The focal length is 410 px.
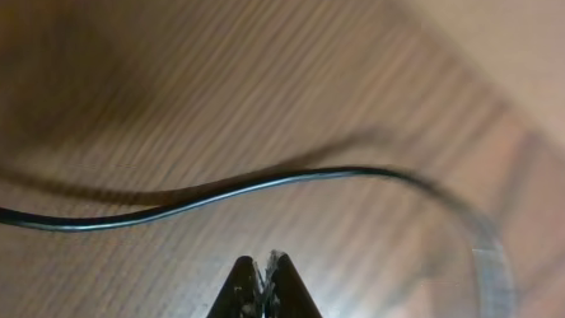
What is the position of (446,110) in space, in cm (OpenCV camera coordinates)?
(7.3, -2.2, 19.0)

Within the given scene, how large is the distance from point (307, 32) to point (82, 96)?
0.091m

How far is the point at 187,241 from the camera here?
15.8cm

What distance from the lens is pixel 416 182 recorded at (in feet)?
0.615

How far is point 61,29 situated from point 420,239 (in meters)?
0.170

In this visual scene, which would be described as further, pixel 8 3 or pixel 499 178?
pixel 499 178

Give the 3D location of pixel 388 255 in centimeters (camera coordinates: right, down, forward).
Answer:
(4.6, 4.2, 18.5)

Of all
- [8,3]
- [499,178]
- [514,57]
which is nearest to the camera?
[8,3]

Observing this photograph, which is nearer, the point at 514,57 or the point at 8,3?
the point at 8,3

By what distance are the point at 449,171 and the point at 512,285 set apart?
67 mm

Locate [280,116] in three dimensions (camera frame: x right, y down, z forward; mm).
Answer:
(-1, -17, 167)

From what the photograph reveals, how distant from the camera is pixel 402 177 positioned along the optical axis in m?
0.185

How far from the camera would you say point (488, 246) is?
201 millimetres

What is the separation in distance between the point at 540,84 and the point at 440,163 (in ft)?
0.165

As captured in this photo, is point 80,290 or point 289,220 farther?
point 289,220

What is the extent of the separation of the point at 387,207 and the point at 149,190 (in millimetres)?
101

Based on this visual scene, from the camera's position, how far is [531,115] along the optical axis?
200 mm

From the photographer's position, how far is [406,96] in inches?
7.22

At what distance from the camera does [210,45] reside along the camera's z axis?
157 mm

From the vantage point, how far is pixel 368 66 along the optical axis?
17.7cm

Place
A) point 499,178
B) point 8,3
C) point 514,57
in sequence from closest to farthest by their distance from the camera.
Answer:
1. point 8,3
2. point 514,57
3. point 499,178

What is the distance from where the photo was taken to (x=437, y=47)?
0.187 meters

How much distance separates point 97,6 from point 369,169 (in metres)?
0.125
